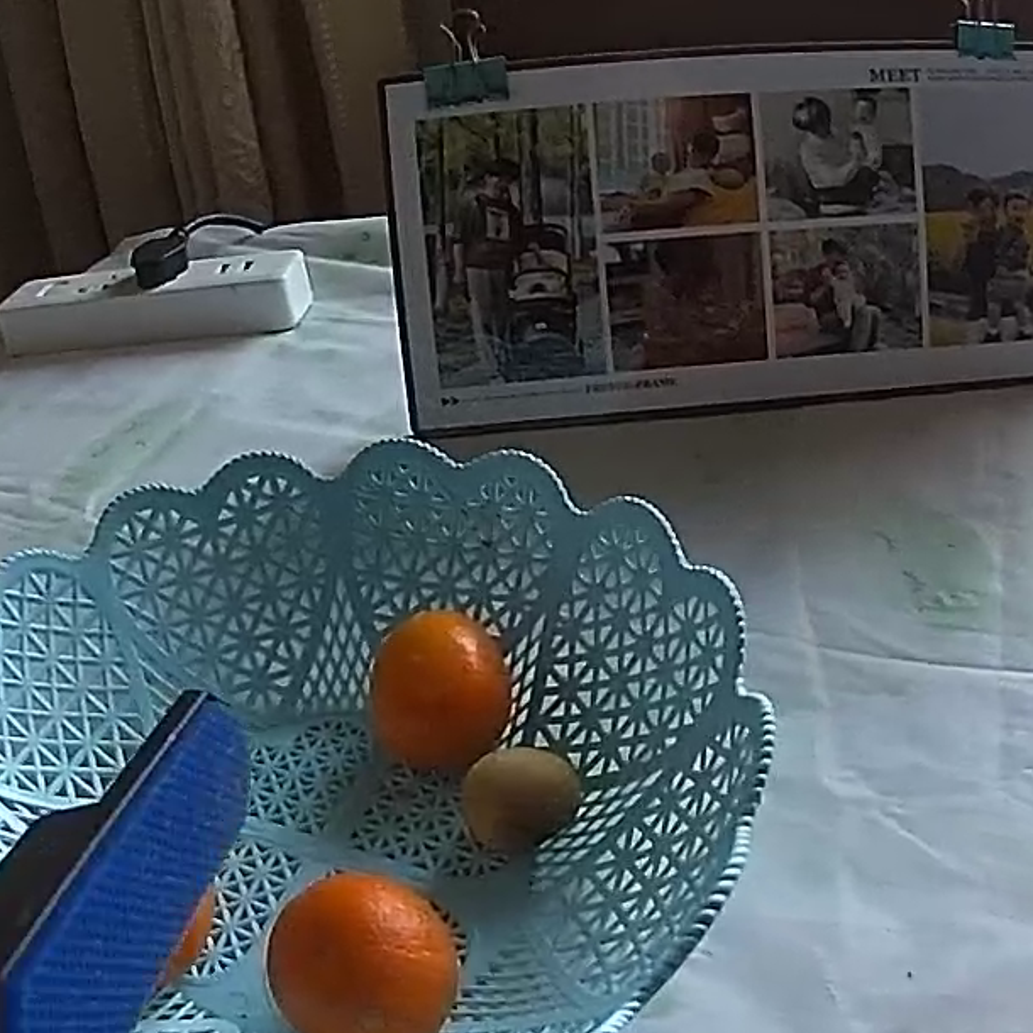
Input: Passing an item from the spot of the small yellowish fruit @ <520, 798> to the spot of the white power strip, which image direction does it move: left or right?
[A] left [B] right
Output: A
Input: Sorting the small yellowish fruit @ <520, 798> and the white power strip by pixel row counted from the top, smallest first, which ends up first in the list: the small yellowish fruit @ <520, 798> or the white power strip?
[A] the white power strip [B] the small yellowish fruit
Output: A
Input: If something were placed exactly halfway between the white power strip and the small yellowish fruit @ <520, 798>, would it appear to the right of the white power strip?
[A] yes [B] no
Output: A
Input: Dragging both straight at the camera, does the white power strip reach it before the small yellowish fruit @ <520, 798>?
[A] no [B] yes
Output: A
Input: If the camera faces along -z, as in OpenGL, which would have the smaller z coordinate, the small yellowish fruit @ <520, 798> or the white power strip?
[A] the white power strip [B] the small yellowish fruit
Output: A
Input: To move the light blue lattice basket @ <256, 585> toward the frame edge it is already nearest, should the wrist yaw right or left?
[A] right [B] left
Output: A
